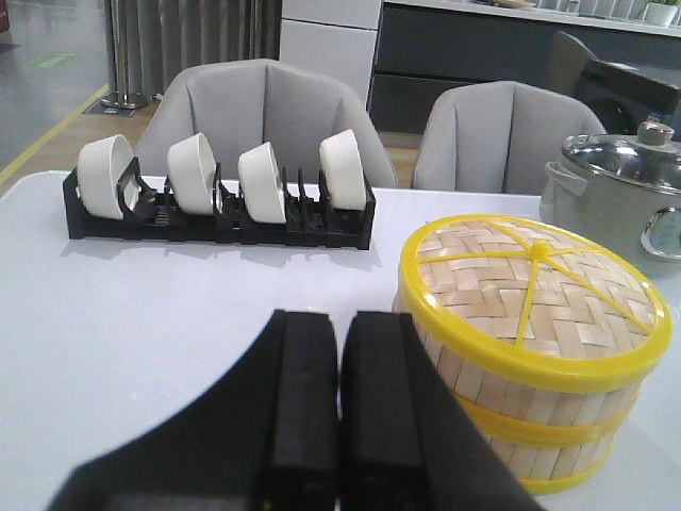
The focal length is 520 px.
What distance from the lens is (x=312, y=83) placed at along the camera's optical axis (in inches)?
40.38

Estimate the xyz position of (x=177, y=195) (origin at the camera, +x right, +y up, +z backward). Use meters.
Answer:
(-0.218, 0.048, -0.695)

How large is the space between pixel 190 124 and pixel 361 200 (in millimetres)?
426

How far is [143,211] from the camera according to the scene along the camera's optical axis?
0.720 metres

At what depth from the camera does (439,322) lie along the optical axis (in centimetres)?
39.4

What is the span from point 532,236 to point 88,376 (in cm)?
42.9

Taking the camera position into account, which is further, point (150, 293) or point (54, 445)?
point (150, 293)

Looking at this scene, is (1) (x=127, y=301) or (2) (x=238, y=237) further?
(2) (x=238, y=237)

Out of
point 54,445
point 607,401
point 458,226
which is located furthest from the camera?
point 458,226

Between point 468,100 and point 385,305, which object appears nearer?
point 385,305

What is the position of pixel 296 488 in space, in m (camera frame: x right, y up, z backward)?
(-0.006, -0.034, -0.070)

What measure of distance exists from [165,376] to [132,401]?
3.9 centimetres

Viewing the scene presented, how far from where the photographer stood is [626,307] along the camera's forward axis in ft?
1.375

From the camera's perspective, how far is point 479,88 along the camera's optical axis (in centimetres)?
113.7

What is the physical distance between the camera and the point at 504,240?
0.470 meters

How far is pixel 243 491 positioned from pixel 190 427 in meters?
0.015

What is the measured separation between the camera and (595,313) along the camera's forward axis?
40.4 centimetres

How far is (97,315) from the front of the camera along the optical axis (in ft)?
1.835

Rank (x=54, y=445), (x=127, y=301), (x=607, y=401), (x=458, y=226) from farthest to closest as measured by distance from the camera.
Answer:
(x=127, y=301) > (x=458, y=226) > (x=54, y=445) > (x=607, y=401)

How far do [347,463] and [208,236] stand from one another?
2.188 ft

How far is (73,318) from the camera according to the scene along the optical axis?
550 millimetres

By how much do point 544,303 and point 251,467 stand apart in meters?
0.379

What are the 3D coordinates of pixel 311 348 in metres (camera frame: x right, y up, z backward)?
(-0.006, -0.021, -0.096)
